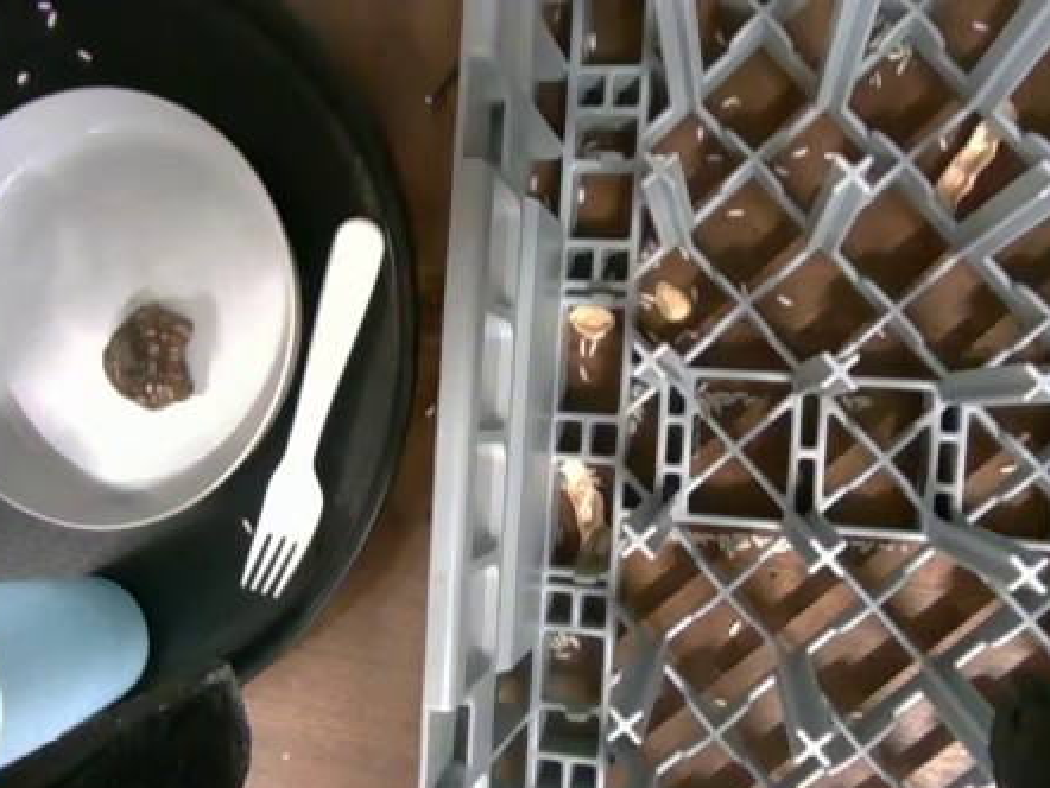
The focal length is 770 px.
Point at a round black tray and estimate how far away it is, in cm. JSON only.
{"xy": [217, 55], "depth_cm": 33.6}
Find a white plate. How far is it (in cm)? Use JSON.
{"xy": [100, 214], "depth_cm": 34.2}
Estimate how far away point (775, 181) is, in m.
0.29
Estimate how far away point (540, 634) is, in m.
0.30
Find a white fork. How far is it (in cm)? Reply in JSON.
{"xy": [295, 499], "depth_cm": 32.4}
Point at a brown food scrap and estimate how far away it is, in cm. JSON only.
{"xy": [148, 345], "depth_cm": 33.1}
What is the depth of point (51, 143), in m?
0.34
